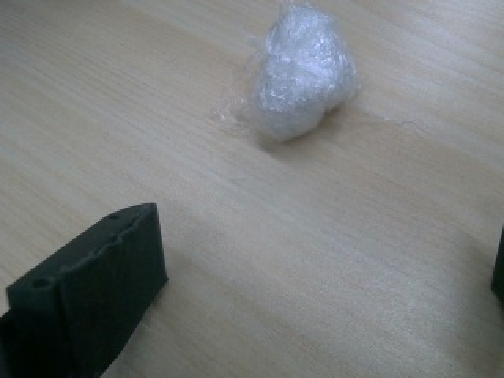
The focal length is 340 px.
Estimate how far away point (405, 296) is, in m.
0.098
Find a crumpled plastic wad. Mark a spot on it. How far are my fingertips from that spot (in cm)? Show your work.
Where the fingertips would meet: pixel (322, 208), depth ≈ 11.2 cm
Crumpled plastic wad: pixel (300, 73), depth ≈ 10.9 cm
Forward = object depth − fingertip depth = 10.9 − 11.2 = -0.3 cm
Right of the fingertips ≈ -0.7 cm
Down from the fingertips ≈ -4.3 cm
Straight-line distance = √(forward² + right² + down²) = √((-0.3)² + (-0.7)² + (-4.3)²) = 4.4 cm
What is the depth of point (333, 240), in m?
0.106
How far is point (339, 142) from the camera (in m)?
0.122
